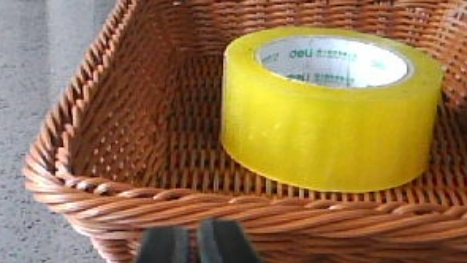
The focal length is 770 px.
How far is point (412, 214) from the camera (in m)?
0.252
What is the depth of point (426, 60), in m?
0.408
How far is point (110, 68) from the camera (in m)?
0.384
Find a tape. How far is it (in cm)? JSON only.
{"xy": [330, 110], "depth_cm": 35.9}
